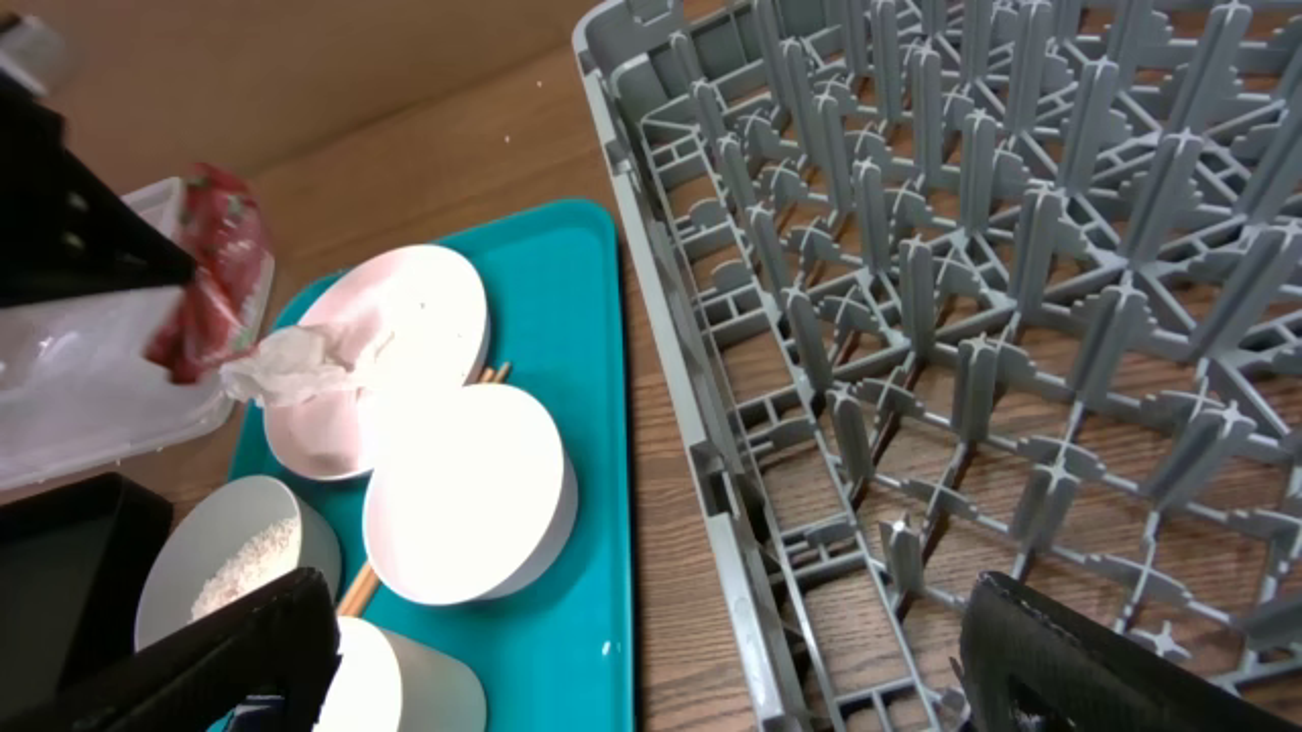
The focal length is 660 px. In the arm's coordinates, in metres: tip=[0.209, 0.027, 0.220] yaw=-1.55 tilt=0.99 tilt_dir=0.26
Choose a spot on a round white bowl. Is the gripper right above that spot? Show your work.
Round white bowl: pixel (472, 495)
Going straight down, the gripper lands at: (797, 681)
Gap right in the picture ≈ -0.185 m
Gap up in the picture ≈ 0.106 m
Picture right, in the arm's axes = (cos(yaw), sin(yaw)) = (cos(-1.55), sin(-1.55)) = (0.021, -1.000)
Picture up, in the arm's axes = (-sin(yaw), cos(yaw)) = (1.000, 0.021)
Move = gap right · picture right + gap up · picture up = -0.185 · (0.021, -1.000) + 0.106 · (1.000, 0.021) = (0.102, 0.187) m
Target = tip + move = (0.209, 0.027) + (0.102, 0.187) = (0.311, 0.214) m
Distance to move = √(0.102² + 0.187²) = 0.213 m
Lined up (within 0.02 m)? 0.213 ≥ 0.02, so no
